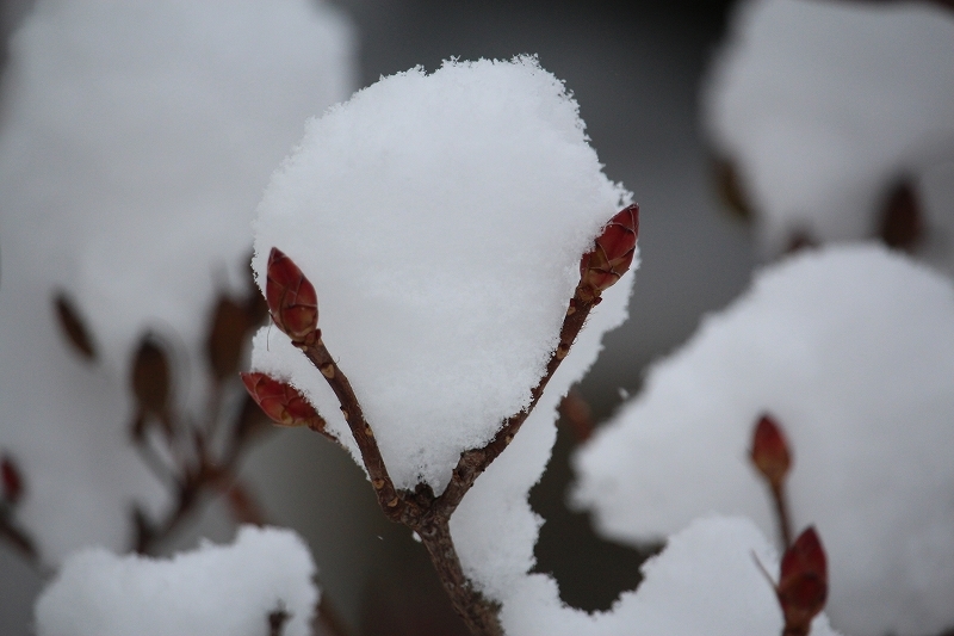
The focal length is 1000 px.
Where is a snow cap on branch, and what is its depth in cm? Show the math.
Position in the image: (435, 251)
Opposite edges: (396, 483), (493, 61)
Span in the image = √((493 - 396)² + (483 - 61)²) = 433 px
Actual span ≈ 5.9 cm
Distance = focal length · actual span / span in the image = 1000 · 5.9 / 433 = 13.6 cm
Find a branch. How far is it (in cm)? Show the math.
Position in the image: (355, 425)
Opposite edges: (317, 332), (396, 511)
Span in the image = √((396 - 317)² + (511 - 332)²) = 196 px
Actual span ≈ 2.5 cm
Distance = focal length · actual span / span in the image = 1000 · 2.5 / 196 = 12.8 cm
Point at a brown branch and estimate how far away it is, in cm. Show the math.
Position in the image: (518, 419)
Opposite edges: (444, 512), (596, 297)
Span in the image = √((596 - 444)² + (512 - 297)²) = 263 px
Actual span ≈ 3.5 cm
Distance = focal length · actual span / span in the image = 1000 · 3.5 / 263 = 13.3 cm
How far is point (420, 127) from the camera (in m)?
0.136
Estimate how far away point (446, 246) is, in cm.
13.7
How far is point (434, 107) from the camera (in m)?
0.138
